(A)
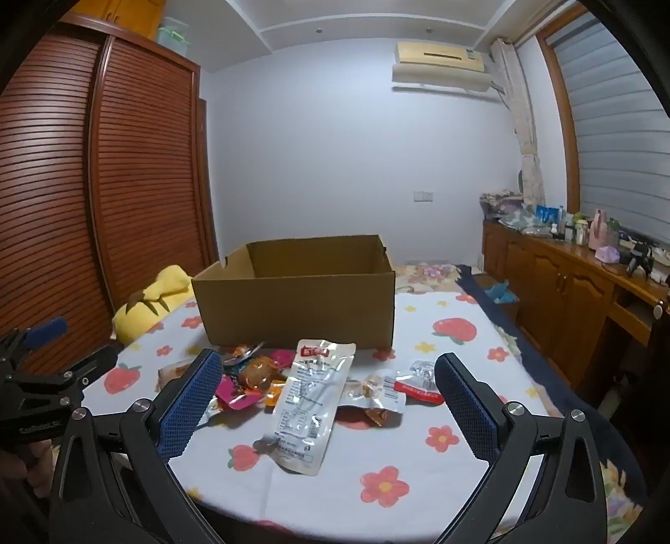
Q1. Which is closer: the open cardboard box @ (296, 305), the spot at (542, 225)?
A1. The open cardboard box @ (296, 305)

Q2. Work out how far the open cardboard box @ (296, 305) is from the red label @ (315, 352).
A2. 74 mm

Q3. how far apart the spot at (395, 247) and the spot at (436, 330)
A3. 1882 mm

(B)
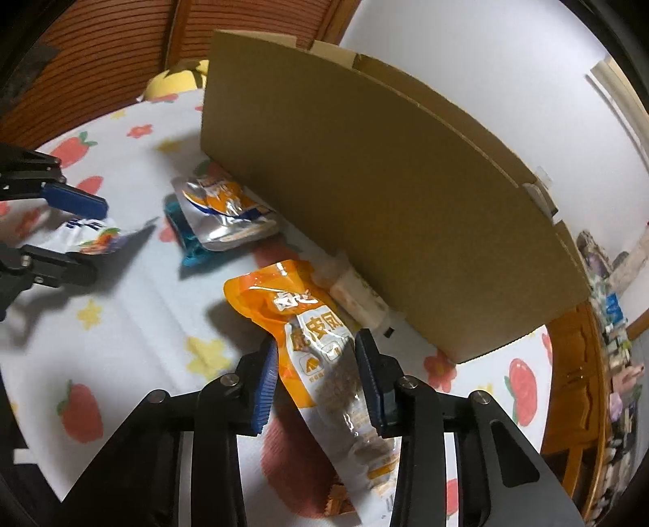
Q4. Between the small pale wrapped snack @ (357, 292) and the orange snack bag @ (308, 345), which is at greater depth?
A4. The small pale wrapped snack

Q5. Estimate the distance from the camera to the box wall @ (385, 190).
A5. 123 mm

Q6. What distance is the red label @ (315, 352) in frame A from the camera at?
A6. 305 mm

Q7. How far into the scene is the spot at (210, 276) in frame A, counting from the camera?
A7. 395 mm

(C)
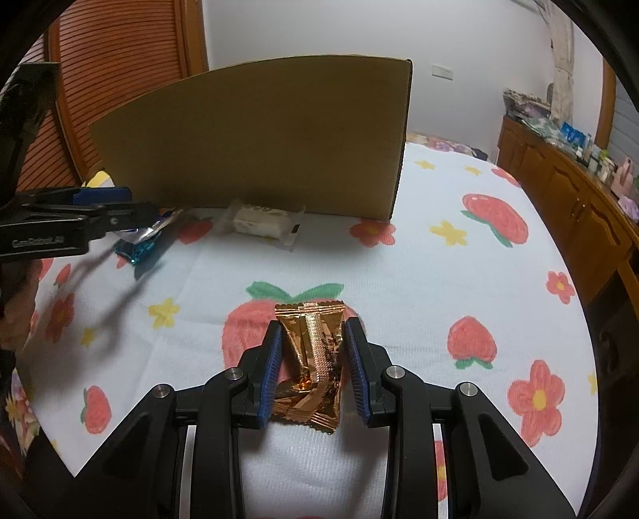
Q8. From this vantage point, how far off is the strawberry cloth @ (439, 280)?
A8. 146 mm

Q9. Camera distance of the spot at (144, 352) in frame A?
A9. 371 mm

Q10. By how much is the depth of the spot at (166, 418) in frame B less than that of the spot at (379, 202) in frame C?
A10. 118 mm

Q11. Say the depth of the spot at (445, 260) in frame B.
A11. 123 mm

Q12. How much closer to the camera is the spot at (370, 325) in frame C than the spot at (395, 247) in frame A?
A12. 2087 mm

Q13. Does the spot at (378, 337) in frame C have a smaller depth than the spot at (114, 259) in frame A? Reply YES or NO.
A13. YES

